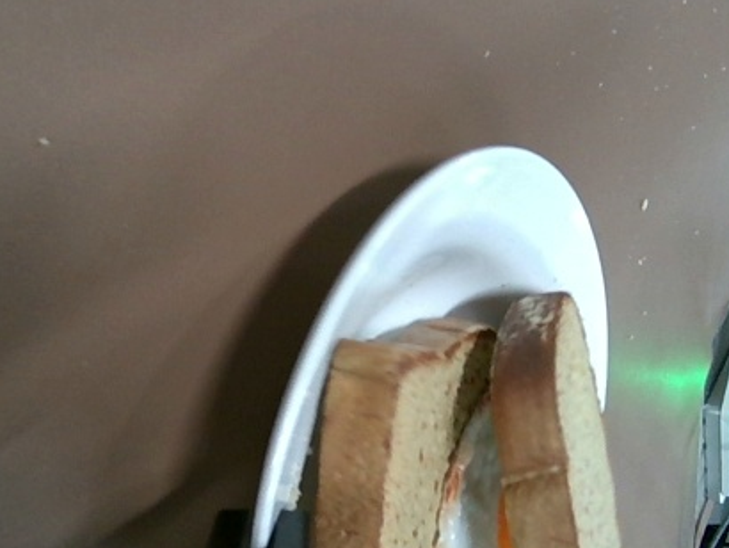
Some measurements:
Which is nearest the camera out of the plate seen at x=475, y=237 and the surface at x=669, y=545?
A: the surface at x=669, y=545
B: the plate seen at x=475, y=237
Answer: B
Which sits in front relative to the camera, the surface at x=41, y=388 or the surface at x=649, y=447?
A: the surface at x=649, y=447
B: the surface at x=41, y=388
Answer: B
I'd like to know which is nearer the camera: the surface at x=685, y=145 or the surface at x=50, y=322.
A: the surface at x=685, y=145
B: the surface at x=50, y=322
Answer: B
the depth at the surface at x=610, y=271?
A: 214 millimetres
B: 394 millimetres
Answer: B
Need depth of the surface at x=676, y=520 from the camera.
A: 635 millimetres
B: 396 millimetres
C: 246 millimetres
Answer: A
